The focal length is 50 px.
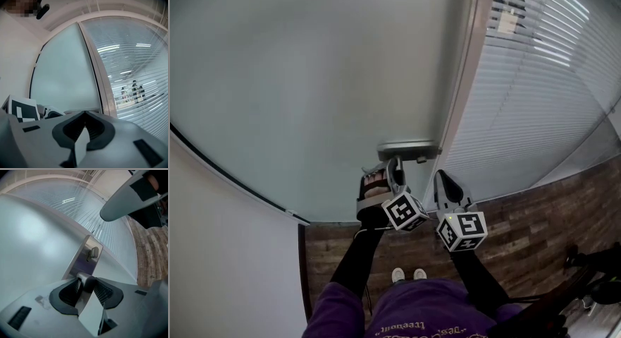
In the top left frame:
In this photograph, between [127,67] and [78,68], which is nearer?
[127,67]

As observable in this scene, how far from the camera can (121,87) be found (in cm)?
20.7

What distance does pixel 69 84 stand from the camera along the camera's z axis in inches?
12.90

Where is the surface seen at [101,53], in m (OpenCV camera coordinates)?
(0.111, -0.195, 0.284)

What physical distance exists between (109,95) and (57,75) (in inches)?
15.53

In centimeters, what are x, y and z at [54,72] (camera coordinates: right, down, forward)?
(-26.6, -10.1, 41.7)

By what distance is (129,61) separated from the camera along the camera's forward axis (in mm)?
216

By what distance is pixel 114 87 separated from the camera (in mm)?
218

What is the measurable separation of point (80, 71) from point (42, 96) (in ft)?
1.46

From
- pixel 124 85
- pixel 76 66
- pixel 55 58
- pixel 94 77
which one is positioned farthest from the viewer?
pixel 55 58

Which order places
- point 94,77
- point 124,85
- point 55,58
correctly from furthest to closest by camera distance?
1. point 55,58
2. point 94,77
3. point 124,85

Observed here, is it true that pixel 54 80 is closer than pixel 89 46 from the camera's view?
No

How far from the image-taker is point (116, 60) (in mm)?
244

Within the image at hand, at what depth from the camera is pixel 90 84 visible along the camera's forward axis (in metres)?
0.28

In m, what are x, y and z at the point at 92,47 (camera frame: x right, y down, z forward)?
(0.056, -0.249, 0.307)

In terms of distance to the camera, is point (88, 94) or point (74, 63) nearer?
point (88, 94)

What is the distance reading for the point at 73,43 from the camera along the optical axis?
444 mm

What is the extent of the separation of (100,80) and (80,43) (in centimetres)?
40.4

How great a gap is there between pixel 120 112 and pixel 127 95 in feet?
0.29

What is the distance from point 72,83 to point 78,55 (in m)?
0.23

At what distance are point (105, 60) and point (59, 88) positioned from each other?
348 mm

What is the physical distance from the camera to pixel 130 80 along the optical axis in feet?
0.65

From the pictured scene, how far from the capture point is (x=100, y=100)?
0.743 feet
